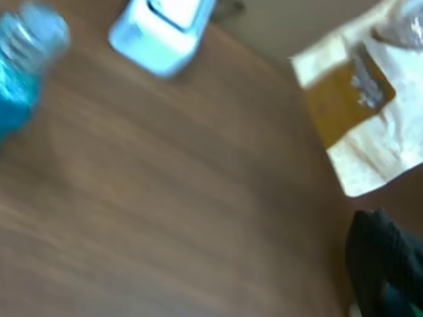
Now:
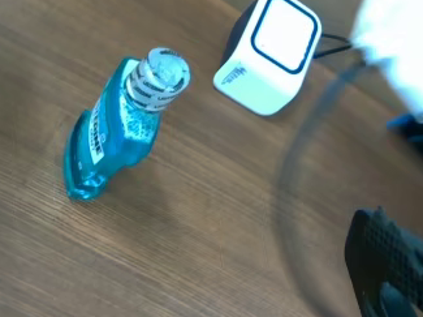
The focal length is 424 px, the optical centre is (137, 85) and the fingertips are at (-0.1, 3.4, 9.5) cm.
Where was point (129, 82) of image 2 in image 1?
[3, 39]
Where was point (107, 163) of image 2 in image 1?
out of view
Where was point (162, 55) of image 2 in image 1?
[36, 10]
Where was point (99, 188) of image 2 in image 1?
out of view
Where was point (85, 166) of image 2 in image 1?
out of view
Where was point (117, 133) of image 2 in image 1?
out of view
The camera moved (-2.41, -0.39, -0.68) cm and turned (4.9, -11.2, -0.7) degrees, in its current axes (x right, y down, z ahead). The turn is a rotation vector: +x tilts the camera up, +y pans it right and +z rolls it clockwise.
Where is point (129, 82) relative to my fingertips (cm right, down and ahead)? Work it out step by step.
Match in image 1: (3, 39)
Lens distortion: small
Without the rotation = (3, 39) rotated by (-4.9, 11.2, 0.7) degrees = (91, 76)
Disparity in x = 91 − 129 = -38 px
Pixels from centre = 91 − 137 = -46 px
Depth = (focal length × move right − pixels from centre × move ahead) ÷ disparity = (424 × (-2.41) − (-46) × (-0.68)) ÷ (-38) = (-1021.84 − 31.28) ÷ (-38) = -1053.12 ÷ (-38) = 27.7 cm
Right of the camera = (x − centre x) × depth ÷ focal length = (129 − 137) × 27.7 ÷ 424 = -0.5 cm
Down from the camera = (y − centre y) × depth ÷ focal length = (82 − 85) × 27.7 ÷ 424 = -0.2 cm
Offset = (right, down, depth) − fingertips = (-0.5, -0.2, 27.7) − (-0.1, 3.4, 9.5) = (-0.4, -3.6, 18.2) cm
Between the fingers? no
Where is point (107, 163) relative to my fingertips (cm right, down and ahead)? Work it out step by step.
Match in image 1: out of view, so can't triangulate
Depth ≈ 30.7 cm
Right of the camera = (x − centre x) × depth ÷ focal length = (107 − 137) × 30.7 ÷ 424 = -2.2 cm
Down from the camera = (y − centre y) × depth ÷ focal length = (163 − 85) × 30.7 ÷ 424 = 5.6 cm
Offset = (right, down, depth) − fingertips = (-2.2, 5.6, 30.7) − (-0.1, 3.4, 9.5) = (-2.1, 2.2, 21.2) cm
Between the fingers? no
